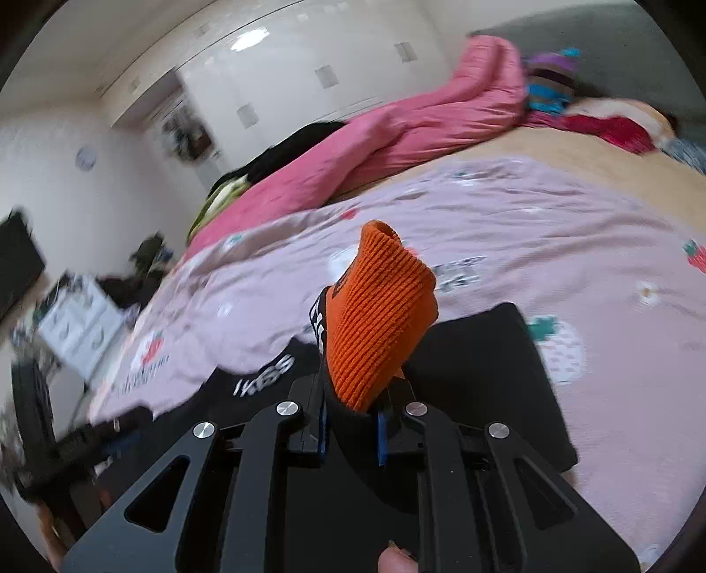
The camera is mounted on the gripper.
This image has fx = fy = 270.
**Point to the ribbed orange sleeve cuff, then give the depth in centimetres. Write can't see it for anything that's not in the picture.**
(379, 318), 8.3cm

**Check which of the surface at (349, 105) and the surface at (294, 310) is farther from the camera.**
surface at (349, 105)

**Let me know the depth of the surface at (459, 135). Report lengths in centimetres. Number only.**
75.1

